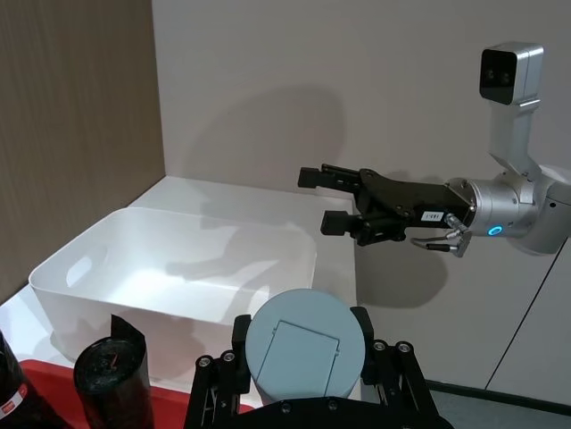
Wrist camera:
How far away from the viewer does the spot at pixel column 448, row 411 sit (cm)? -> 109.7 cm
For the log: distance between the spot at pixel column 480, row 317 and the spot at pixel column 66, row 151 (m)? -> 1.085 m
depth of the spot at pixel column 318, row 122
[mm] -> 826 mm
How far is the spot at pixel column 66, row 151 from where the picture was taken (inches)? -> 22.4 in
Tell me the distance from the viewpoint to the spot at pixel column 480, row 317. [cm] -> 99.5 cm
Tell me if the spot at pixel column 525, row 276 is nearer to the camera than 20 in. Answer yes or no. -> no
